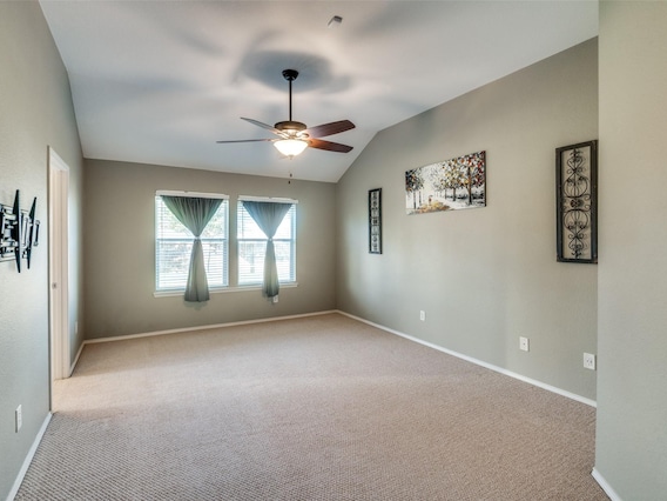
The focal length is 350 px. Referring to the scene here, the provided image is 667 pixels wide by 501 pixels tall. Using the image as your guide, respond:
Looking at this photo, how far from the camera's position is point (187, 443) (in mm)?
2391

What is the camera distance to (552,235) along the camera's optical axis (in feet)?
10.6

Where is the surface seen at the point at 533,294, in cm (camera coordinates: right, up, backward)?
(190, -42, -342)

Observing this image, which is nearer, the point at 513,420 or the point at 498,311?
the point at 513,420

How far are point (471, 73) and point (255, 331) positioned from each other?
170 inches

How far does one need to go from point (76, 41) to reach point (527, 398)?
4818 mm

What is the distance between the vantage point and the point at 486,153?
151 inches

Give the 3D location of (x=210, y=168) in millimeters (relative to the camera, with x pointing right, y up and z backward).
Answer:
(-1915, 1271, -5464)

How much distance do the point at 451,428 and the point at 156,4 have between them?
3639 millimetres

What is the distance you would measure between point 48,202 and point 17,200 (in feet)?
3.19

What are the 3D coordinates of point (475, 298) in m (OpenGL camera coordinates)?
(1.57, -0.53, -3.97)

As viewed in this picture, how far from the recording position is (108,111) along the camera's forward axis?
3.96 m

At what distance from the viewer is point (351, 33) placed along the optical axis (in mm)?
2752

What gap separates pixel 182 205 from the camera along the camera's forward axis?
5229 mm

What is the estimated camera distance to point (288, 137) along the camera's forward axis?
3233mm

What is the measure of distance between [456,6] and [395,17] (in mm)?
415

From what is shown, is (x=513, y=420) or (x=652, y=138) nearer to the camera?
(x=652, y=138)

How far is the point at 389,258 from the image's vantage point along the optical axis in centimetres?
525

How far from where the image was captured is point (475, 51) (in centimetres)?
308

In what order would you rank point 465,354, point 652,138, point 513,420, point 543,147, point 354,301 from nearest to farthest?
point 652,138 < point 513,420 < point 543,147 < point 465,354 < point 354,301

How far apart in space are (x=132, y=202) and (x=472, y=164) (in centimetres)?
452

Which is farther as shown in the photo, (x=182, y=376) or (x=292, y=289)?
(x=292, y=289)

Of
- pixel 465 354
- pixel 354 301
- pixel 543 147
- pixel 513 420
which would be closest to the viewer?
pixel 513 420
